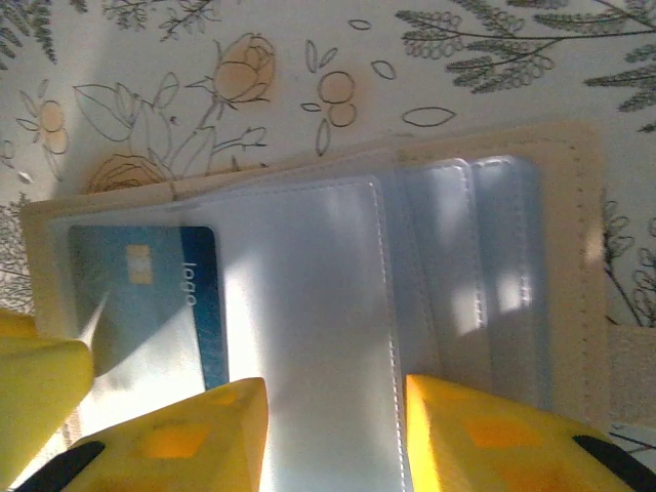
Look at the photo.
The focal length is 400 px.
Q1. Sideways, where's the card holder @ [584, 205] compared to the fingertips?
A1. Right 2.0 in

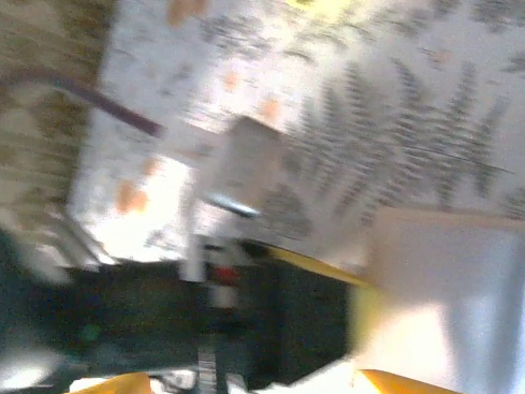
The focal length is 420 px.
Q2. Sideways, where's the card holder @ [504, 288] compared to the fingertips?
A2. Right 4.7 in

